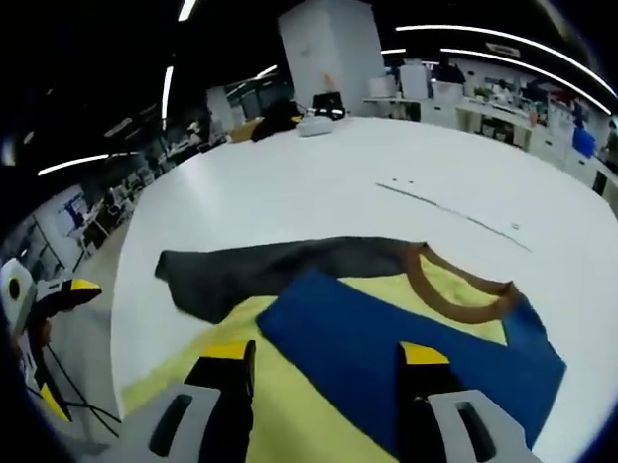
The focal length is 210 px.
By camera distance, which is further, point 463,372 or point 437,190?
point 437,190

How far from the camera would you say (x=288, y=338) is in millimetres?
174

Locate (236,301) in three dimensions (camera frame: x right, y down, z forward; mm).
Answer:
(-85, 80, 224)

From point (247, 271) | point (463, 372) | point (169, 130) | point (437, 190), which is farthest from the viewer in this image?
point (169, 130)

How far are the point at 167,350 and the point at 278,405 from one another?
6.39 inches

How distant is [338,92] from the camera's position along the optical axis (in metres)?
2.283

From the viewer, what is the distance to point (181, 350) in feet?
0.609

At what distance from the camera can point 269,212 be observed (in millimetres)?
372

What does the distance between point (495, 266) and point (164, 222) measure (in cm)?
70.9

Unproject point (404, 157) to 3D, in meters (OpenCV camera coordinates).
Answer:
(0.230, -0.187, 0.459)

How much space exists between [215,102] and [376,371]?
5.592 meters

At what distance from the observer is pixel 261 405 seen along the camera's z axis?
130 mm

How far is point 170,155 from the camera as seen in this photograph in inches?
155.03

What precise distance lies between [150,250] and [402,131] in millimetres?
867

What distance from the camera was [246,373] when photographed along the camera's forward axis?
6.8 cm

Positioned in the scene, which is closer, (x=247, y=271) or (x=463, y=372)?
(x=463, y=372)

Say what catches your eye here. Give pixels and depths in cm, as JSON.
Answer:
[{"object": "grey sleeve", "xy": [280, 269], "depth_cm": 24.9}, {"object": "brown collar", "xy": [459, 293], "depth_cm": 16.4}]

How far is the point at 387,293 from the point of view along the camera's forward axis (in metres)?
0.191
